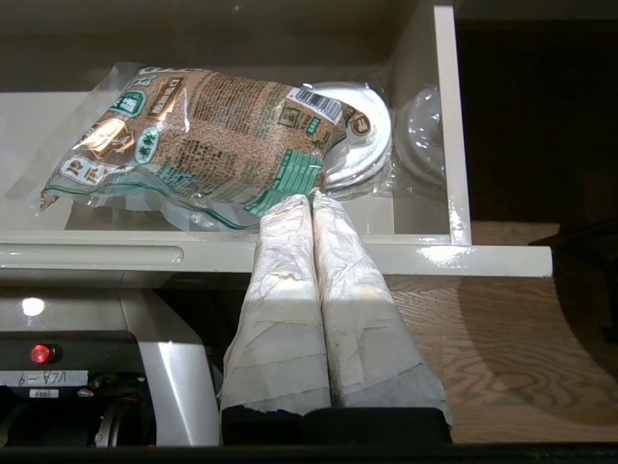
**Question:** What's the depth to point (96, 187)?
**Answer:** Its depth is about 25.1 cm.

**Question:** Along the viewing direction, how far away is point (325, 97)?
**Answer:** Approximately 28.7 cm.

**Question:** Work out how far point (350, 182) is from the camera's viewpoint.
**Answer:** Its depth is about 32.4 cm.

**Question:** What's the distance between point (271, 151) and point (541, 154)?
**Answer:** roughly 80.4 cm

